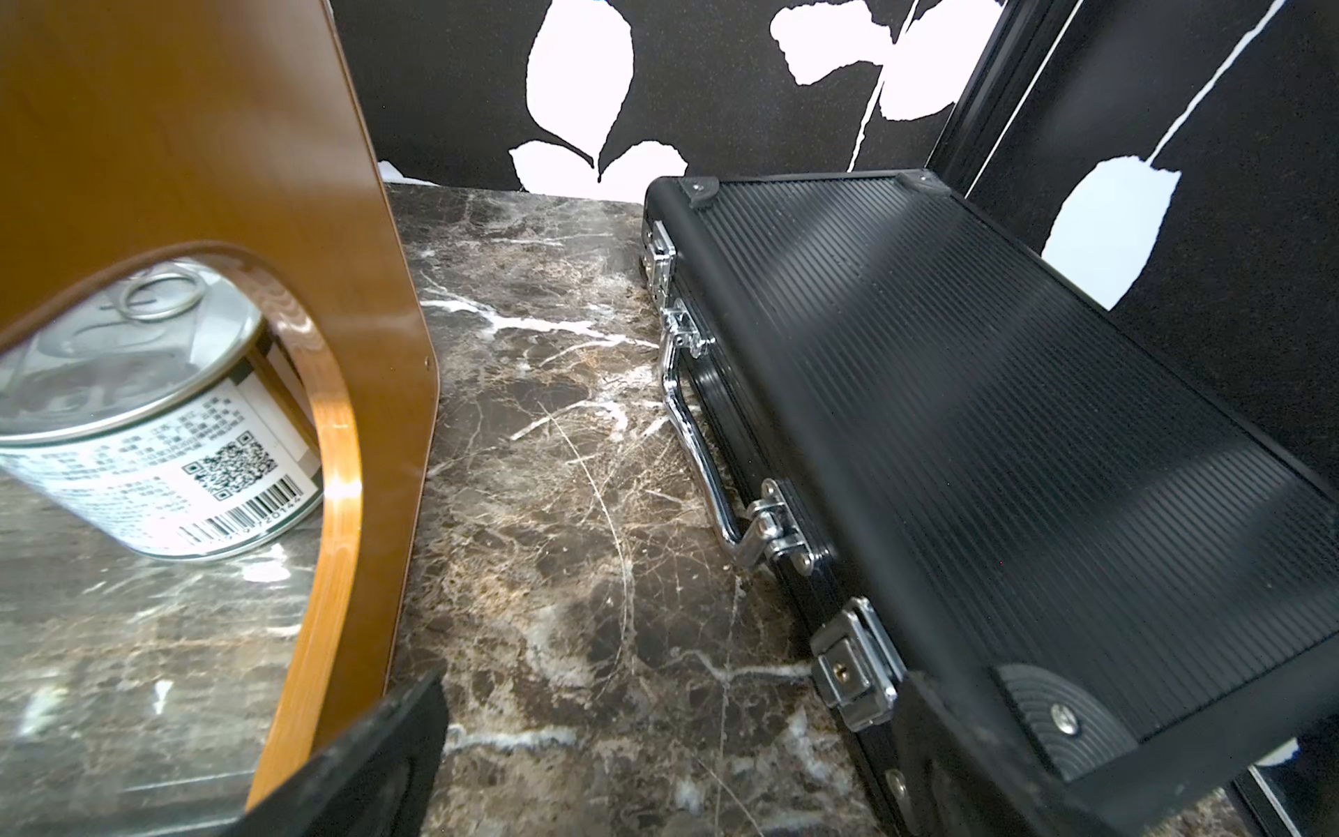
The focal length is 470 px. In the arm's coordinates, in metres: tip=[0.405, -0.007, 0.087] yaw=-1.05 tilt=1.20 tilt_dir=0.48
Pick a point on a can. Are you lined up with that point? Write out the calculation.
Can: at (137, 413)
Where the gripper would land if it went straight down: (641, 765)
Gap right in the picture ≈ -0.131 m
Gap up in the picture ≈ 0.052 m
Picture right, in the arm's axes = (cos(yaw), sin(yaw)) = (cos(-1.05), sin(-1.05)) = (0.498, -0.867)
Picture up, in the arm's axes = (-sin(yaw), cos(yaw)) = (0.867, 0.498)
Move = gap right × picture right + gap up × picture up = -0.131 × (0.498, -0.867) + 0.052 × (0.867, 0.498) = (-0.020, 0.139) m
New position = tip + move = (0.405, -0.007) + (-0.020, 0.139) = (0.385, 0.132) m
Distance to move = √((-0.020)² + 0.139²) = 0.140 m
Lined up (within 0.02 m)? 0.140 ≥ 0.02, so no
